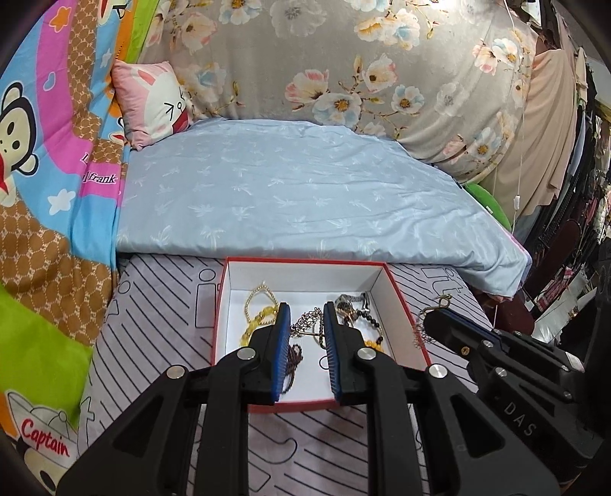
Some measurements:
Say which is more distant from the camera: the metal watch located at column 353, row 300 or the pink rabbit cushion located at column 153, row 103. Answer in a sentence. For the metal watch located at column 353, row 300 versus the pink rabbit cushion located at column 153, row 103, the deeper object is the pink rabbit cushion.
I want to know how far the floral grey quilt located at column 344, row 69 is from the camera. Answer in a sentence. The picture puts the floral grey quilt located at column 344, row 69 at a depth of 77.9 centimetres.
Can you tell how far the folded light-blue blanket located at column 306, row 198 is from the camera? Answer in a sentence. The z-distance from the camera to the folded light-blue blanket located at column 306, row 198 is 50.0 centimetres.
